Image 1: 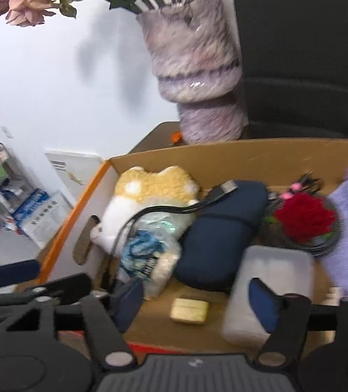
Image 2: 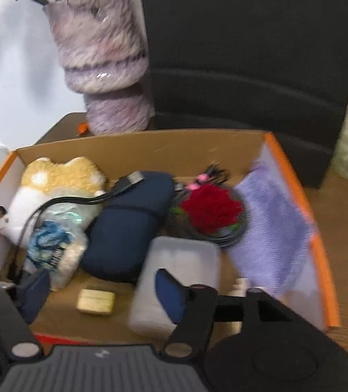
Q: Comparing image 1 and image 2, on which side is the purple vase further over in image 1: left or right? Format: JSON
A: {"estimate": "right"}
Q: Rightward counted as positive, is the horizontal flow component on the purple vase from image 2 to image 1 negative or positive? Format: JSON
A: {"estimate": "positive"}
